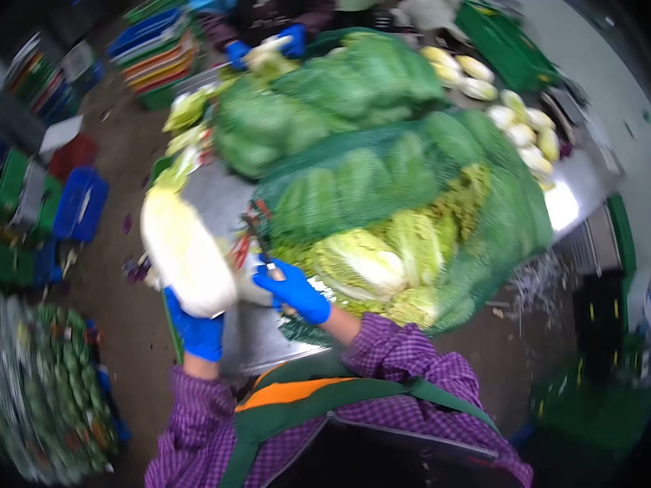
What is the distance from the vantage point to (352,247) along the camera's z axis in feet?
1.70

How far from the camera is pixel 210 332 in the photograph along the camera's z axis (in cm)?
32.8

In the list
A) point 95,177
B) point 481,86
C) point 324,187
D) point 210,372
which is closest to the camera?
point 210,372

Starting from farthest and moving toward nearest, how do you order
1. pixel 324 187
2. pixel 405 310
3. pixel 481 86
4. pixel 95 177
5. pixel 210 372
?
1. pixel 95 177
2. pixel 481 86
3. pixel 324 187
4. pixel 405 310
5. pixel 210 372

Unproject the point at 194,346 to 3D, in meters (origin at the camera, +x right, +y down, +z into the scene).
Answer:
(-0.197, 0.157, 0.319)

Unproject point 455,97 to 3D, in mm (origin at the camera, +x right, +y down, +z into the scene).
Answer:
(526, -580, 770)

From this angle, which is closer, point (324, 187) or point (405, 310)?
point (405, 310)

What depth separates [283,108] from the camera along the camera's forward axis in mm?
536

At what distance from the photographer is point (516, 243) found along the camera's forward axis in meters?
0.39

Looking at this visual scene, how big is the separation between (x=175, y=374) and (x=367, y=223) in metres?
0.47

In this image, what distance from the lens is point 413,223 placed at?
52.3cm

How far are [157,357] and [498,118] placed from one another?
2.20m

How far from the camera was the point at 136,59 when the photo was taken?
1.19 metres

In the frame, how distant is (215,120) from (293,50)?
36.6 cm

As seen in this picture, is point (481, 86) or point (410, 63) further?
point (481, 86)

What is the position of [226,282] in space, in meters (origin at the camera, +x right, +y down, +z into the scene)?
(-0.127, 0.050, 0.303)

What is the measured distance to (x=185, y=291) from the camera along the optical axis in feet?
0.94

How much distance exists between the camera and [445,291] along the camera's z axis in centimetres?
41.0

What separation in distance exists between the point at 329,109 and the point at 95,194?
6.166 ft

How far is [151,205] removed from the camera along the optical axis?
0.923 ft

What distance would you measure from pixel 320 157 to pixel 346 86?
0.22m

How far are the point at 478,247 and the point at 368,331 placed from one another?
0.896 ft

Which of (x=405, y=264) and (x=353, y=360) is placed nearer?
(x=353, y=360)
